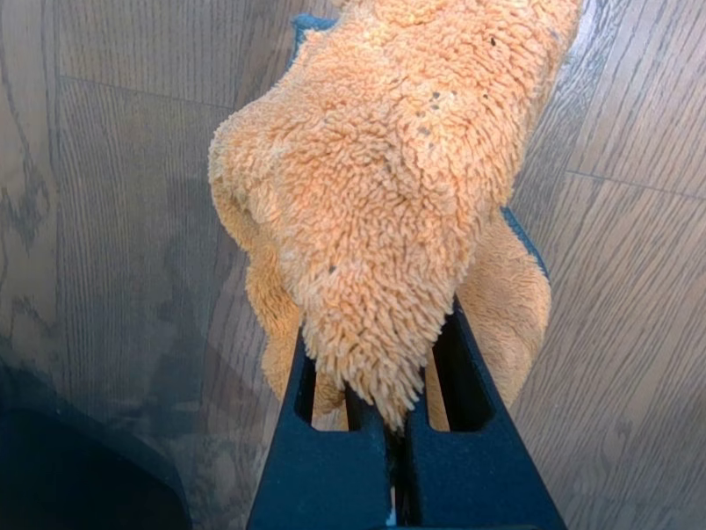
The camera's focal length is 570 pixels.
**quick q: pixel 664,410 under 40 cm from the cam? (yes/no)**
No

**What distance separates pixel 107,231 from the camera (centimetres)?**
45.2 cm or so.

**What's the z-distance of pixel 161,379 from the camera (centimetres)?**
It's roughly 51.2 cm from the lens.

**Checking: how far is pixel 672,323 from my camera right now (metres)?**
Estimated at 0.497 m.

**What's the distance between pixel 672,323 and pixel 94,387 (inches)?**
Around 20.7 in.

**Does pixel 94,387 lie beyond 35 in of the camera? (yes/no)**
No

